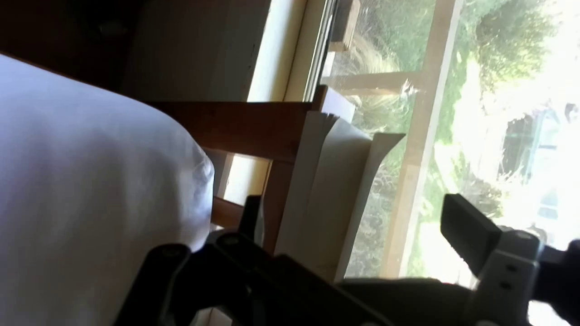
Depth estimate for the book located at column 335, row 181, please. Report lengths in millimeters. The depth is 348 millimeters.
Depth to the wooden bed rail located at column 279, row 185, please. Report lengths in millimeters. Its depth is about 394 millimeters.
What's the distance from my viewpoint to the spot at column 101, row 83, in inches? I'd say 40.6 inches.
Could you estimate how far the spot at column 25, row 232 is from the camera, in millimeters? 267 millimeters.
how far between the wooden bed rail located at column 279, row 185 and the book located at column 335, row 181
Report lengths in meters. roughly 0.076 meters
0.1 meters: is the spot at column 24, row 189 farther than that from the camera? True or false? true
